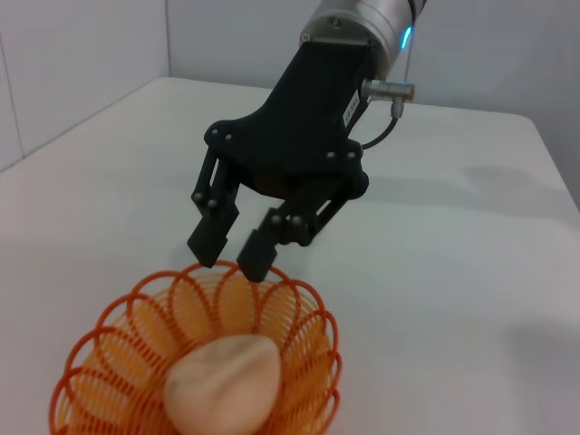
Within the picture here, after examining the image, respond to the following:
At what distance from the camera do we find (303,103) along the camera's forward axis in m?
0.295

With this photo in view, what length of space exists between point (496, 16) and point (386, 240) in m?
0.482

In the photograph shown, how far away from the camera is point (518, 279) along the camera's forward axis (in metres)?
0.481

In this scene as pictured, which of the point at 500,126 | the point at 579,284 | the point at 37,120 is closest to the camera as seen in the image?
the point at 579,284

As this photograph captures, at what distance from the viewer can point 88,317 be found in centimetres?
40.2

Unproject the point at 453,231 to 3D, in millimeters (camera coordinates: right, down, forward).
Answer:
(166, 11, 541)

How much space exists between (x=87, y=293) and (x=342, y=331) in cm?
19.6

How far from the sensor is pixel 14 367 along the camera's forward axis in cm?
36.0

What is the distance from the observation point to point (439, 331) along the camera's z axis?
1.364 feet

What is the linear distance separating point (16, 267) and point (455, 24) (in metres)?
0.686

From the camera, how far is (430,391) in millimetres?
365

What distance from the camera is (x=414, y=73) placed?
86.9cm

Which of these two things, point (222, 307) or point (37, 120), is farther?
point (37, 120)

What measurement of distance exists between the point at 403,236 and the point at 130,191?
0.276 m

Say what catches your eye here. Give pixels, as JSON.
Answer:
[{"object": "pastry", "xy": [221, 381]}]

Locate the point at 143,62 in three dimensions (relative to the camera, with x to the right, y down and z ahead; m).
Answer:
(-0.209, -0.234, 0.828)

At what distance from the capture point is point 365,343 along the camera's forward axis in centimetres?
39.9

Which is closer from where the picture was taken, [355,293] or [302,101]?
[302,101]
